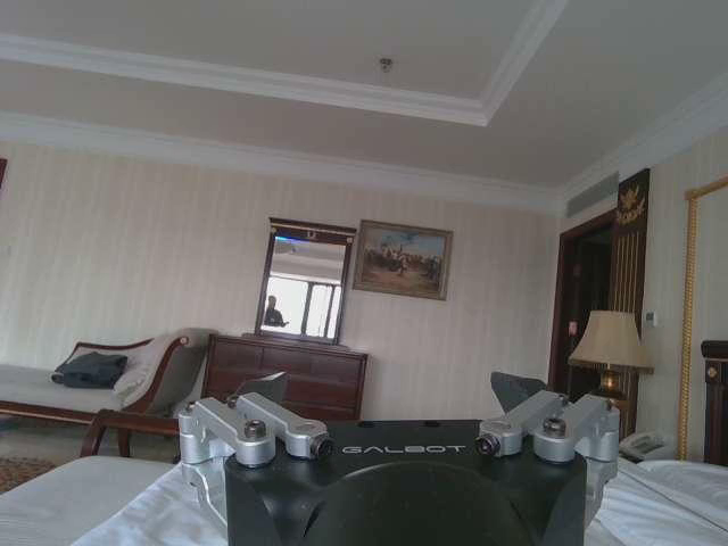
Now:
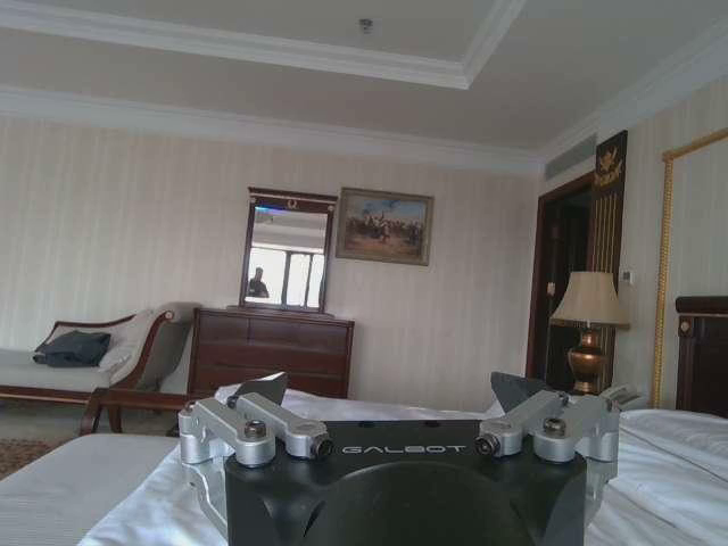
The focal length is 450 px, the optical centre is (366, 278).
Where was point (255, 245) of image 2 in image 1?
[275, 274]
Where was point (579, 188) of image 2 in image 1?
[601, 225]
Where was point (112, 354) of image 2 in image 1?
[126, 377]
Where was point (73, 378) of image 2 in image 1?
[87, 399]
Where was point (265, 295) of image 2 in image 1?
[281, 324]
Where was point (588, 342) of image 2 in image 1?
[609, 386]
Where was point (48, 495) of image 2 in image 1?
[34, 516]
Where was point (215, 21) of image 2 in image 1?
[243, 60]
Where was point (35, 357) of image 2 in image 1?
[53, 377]
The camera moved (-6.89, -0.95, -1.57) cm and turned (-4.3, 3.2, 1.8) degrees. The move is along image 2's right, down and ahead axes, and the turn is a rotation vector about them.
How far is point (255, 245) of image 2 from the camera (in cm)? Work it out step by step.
Match in image 1: (275, 274)
Lens distortion: small
With the camera's turn undone = (275, 274) rotated by (4.3, -3.2, -1.8) degrees = (248, 243)
Parallax in x = 248 - 255 = -7 px, too small to triangulate
Depth by eye ≈ 371.2 cm
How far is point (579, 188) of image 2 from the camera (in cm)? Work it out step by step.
Match in image 1: (601, 225)
Lens distortion: small
With the camera's turn undone = (601, 225) rotated by (4.3, -3.2, -1.8) degrees = (570, 185)
Parallax in x = 570 - 579 = -9 px, too small to triangulate
Depth by eye ≈ 329.8 cm
